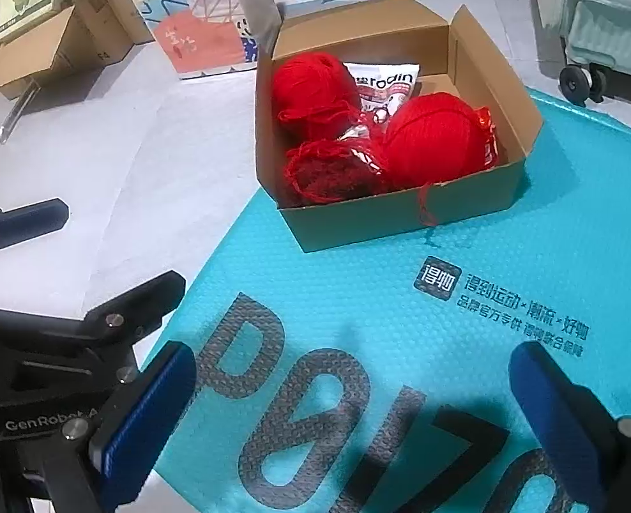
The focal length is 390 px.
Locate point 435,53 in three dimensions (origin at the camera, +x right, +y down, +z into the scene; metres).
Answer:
(0.155, -0.269, 0.454)

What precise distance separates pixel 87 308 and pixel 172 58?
431 millimetres

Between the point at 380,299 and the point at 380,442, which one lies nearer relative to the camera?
the point at 380,442

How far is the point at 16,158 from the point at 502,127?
1009 mm

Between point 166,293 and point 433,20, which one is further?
point 433,20

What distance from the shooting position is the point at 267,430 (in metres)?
0.353

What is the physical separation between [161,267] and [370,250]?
0.855 feet

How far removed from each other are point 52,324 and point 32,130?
38.09 inches

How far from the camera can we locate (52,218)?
0.624 ft

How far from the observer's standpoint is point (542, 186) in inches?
15.13

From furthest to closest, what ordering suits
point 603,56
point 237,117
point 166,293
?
1. point 237,117
2. point 603,56
3. point 166,293

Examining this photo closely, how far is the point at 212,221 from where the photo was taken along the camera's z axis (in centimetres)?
47.9

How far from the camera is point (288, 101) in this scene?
1.273 ft

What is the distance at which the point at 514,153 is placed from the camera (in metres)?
0.336

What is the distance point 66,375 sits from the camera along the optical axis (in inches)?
4.06

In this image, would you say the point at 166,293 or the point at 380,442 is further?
the point at 380,442

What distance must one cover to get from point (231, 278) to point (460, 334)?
0.248m

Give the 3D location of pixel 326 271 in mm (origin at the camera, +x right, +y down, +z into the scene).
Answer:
(11, 16, 408)

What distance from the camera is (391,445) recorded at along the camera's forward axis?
32.1 cm

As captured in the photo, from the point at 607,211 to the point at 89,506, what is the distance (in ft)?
1.578

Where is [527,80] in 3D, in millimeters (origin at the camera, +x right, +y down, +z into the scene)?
(301, -251, 463)

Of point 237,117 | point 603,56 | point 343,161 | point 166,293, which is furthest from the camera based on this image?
point 237,117

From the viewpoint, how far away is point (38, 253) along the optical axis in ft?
1.828
